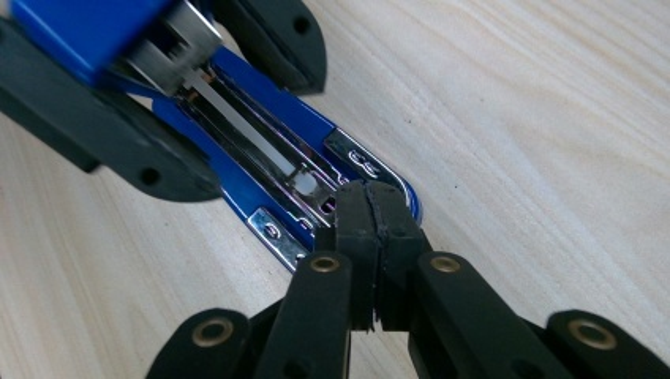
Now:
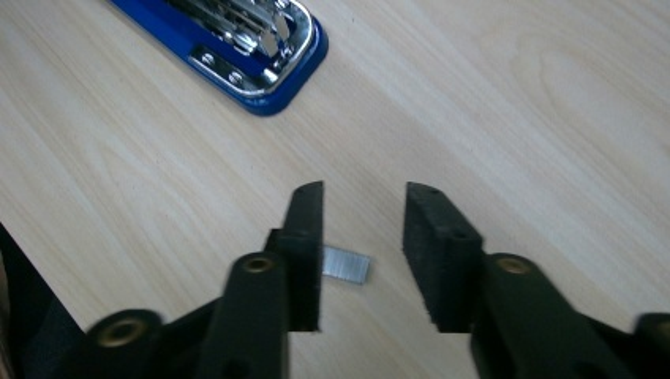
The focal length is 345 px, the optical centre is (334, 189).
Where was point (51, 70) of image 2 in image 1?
[96, 200]
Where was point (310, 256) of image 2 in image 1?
on the gripper
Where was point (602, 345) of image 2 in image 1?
on the gripper
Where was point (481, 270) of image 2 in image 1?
on the gripper
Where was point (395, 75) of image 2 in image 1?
[512, 271]
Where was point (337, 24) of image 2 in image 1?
[435, 190]
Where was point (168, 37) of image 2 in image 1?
[227, 189]
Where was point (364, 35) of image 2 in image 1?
[470, 209]
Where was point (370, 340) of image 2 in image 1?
out of view
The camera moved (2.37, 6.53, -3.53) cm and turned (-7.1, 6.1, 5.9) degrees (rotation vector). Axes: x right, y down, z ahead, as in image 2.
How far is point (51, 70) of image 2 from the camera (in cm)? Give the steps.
Same point in image 1: (96, 200)
Lens distortion: small
With the camera's turn undone = (96, 200) rotated by (7.1, -6.1, -5.9) degrees = (38, 185)
Parallax in y = 185 - 70 = 115 px
Pixels from centre = 185 - 189 = -4 px
Depth = (focal length · move down - pixels from centre · move ahead) / parallax = (345 · 6.53 - (-4) · (-3.53)) / 115 = (2252.85 - 14.12) / 115 = 2238.73 / 115 = 19.5 cm
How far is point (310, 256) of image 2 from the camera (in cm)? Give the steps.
Same point in image 1: it moves with the camera, so can't triangulate
Depth by eye ≈ 7.5 cm
